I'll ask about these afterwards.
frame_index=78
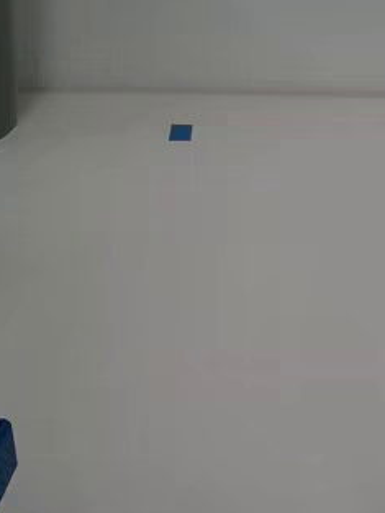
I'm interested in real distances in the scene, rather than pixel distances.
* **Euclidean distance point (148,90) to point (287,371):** 42.6 centimetres
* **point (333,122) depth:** 60.3 centimetres
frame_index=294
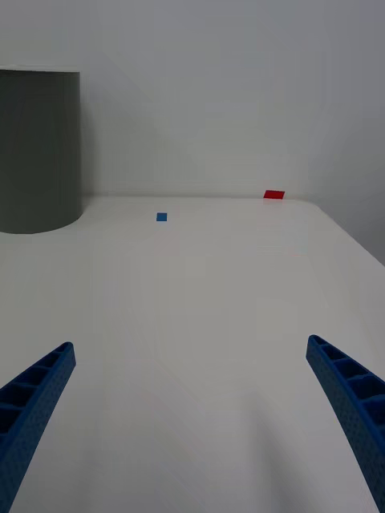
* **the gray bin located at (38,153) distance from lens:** 44.3 centimetres
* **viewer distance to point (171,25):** 51.6 centimetres
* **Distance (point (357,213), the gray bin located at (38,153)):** 67.7 centimetres
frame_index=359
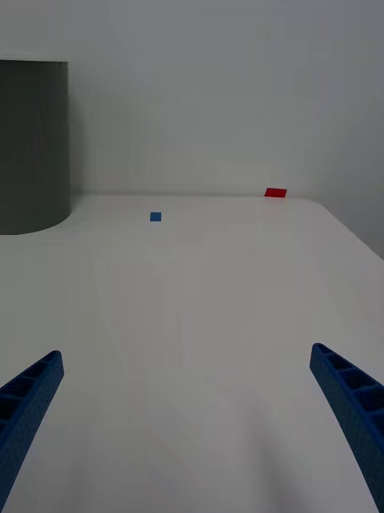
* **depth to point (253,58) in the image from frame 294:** 55.1 centimetres
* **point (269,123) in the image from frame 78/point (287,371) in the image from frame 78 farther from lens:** point (269,123) in the image from frame 78
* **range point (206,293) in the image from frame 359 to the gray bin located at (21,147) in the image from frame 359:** 30.8 centimetres
